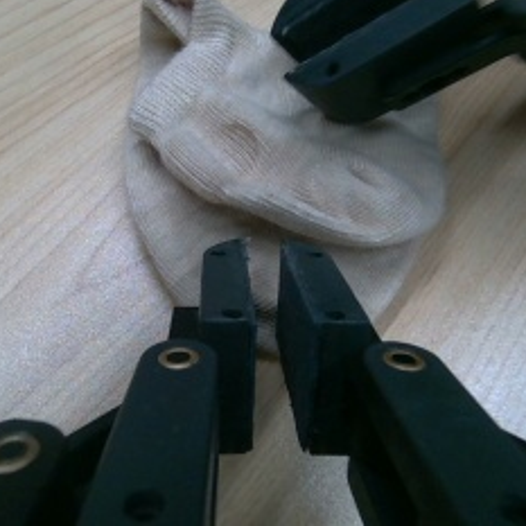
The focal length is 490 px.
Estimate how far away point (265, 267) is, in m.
0.103
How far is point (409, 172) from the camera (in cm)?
11.1
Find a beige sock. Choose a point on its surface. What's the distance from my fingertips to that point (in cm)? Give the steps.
Where the fingertips would meet: pixel (256, 288), depth ≈ 11.4 cm
Beige sock: pixel (265, 174), depth ≈ 10.3 cm
Forward = object depth - fingertip depth = 10.3 - 11.4 = -1.1 cm
Right of the fingertips ≈ 0.1 cm
Down from the fingertips ≈ -2.4 cm
Distance = √(forward² + right² + down²) = √((-1.1)² + 0.1² + (-2.4)²) = 2.6 cm
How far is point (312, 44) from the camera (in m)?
0.120
